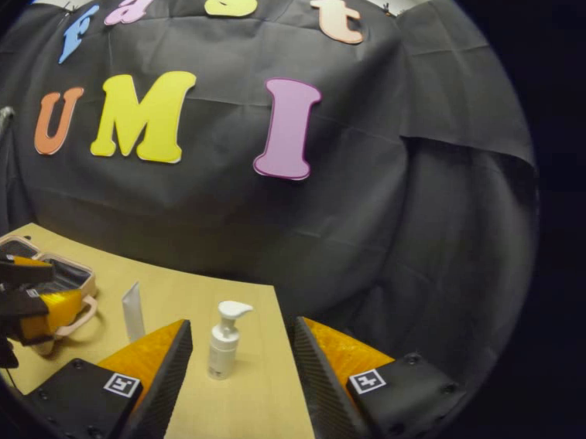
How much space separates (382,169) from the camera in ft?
2.751

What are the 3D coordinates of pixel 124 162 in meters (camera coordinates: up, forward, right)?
(0.226, 0.686, -0.541)

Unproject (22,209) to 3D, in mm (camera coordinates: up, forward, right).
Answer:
(77, 648, -1191)

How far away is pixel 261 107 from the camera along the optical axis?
70.7 centimetres

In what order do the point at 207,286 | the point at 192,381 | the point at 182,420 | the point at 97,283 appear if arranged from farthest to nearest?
the point at 207,286, the point at 97,283, the point at 192,381, the point at 182,420

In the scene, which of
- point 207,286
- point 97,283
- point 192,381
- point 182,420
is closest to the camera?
point 182,420

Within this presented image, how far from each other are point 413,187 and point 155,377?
3.103ft

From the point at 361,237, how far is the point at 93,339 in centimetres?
86.4

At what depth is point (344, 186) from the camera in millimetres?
822

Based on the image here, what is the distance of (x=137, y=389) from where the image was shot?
0.183ft

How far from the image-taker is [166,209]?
2.433 feet

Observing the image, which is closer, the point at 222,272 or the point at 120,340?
the point at 120,340

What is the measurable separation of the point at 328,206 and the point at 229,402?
684 mm

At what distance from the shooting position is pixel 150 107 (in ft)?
2.145

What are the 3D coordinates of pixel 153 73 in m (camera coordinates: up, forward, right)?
(0.576, 0.626, -0.425)

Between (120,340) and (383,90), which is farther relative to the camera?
(383,90)

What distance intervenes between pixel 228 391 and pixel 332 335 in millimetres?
423

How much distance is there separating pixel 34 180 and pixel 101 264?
0.579 meters

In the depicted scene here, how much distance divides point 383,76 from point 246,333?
105.3 cm

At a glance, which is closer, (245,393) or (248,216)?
(245,393)

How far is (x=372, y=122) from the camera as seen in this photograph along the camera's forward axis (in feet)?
2.600

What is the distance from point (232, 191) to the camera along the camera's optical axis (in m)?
0.760

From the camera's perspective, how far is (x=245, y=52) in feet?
2.154
